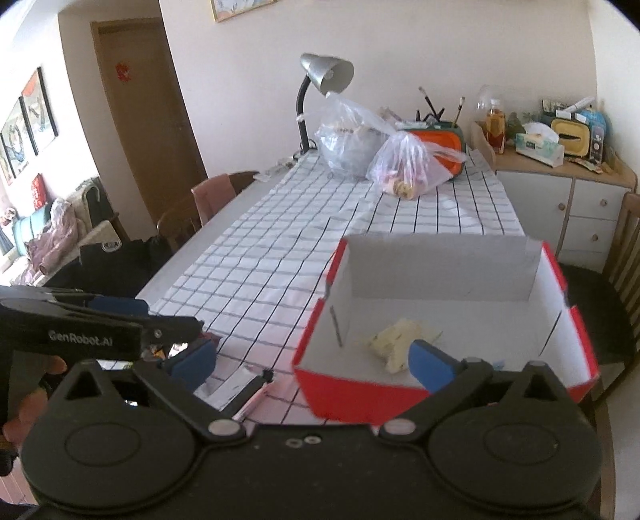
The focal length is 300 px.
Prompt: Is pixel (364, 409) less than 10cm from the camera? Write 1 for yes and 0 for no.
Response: 0

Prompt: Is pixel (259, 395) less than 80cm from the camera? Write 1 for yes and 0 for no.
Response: 1

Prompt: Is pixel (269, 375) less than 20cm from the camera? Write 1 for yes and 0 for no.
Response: 0

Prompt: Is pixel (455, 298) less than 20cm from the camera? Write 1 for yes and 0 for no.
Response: 0

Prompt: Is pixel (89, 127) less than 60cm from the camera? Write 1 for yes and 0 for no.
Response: 0

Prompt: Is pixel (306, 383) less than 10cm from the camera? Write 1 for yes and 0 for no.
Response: 0

